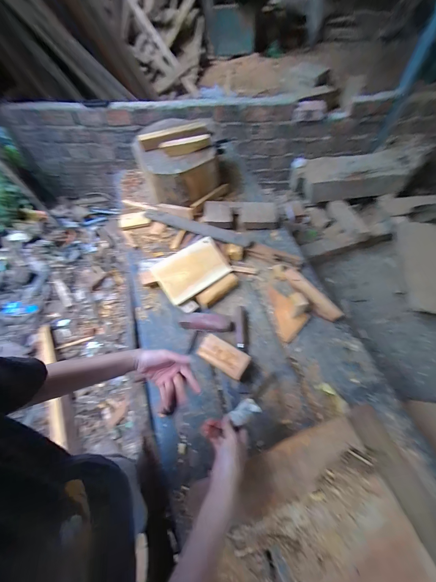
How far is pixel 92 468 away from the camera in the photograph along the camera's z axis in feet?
1.293

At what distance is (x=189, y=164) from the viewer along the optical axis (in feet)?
3.122

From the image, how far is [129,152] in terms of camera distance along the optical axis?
1.696 m

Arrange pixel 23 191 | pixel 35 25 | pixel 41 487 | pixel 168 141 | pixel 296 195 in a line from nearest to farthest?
1. pixel 41 487
2. pixel 168 141
3. pixel 35 25
4. pixel 23 191
5. pixel 296 195

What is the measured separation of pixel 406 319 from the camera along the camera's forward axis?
146.5 centimetres

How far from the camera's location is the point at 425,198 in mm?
1730

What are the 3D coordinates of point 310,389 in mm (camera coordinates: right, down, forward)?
(263, 279, 686)

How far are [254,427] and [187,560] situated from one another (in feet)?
1.137

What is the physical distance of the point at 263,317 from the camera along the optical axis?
0.810 metres

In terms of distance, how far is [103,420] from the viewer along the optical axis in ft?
3.830

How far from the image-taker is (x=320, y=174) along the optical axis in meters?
1.733

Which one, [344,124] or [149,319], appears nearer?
[149,319]

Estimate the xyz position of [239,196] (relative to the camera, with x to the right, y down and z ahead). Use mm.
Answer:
(103, -452, 1164)

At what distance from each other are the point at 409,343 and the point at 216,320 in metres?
1.339

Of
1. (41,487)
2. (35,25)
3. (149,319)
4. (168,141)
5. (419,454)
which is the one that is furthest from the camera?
(35,25)

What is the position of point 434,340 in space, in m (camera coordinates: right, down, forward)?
(1.247, 0.286, 1.394)

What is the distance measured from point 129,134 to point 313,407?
76.23 inches

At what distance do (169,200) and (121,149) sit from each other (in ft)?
3.427

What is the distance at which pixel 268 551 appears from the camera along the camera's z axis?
51.5cm

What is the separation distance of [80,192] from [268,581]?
2.439 meters

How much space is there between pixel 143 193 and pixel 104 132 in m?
0.873

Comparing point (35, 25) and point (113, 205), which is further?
point (113, 205)

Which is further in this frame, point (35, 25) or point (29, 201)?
point (29, 201)
